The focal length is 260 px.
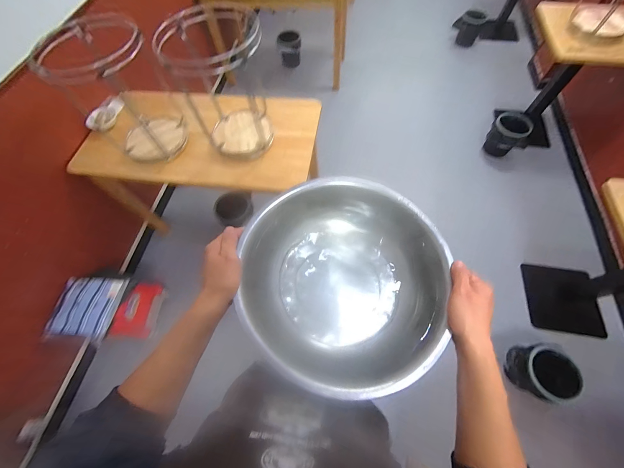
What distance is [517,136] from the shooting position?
1939 mm

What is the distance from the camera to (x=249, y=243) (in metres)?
0.482

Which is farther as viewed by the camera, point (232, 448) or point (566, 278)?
point (566, 278)

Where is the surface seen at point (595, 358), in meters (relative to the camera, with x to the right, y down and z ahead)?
(1.612, 0.709, 1.502)

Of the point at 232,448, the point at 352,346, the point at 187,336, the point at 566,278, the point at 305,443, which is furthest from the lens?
the point at 566,278

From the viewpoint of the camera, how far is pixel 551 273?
1.713 meters

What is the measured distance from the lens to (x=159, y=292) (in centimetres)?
162.1

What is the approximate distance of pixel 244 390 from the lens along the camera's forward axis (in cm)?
45.9

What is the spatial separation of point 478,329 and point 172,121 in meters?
1.466

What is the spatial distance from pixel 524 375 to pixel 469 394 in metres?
1.258

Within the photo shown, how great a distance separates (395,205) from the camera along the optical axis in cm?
52.8

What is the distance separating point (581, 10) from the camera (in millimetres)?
1498

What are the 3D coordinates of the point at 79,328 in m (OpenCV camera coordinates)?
(-1.059, 0.431, 1.203)

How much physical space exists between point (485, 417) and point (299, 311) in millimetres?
313

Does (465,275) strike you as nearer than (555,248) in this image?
Yes

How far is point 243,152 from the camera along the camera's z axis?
121.9cm

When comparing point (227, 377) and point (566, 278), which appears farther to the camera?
point (566, 278)

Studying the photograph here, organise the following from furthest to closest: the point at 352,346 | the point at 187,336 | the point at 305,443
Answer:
1. the point at 352,346
2. the point at 187,336
3. the point at 305,443

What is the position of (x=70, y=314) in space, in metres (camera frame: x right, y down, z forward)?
(-1.116, 0.373, 1.220)

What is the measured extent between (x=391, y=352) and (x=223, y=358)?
1.122ft

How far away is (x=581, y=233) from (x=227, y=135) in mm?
2277

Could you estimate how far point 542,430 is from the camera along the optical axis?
1.152 metres

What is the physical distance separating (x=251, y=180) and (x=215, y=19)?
64.10 inches
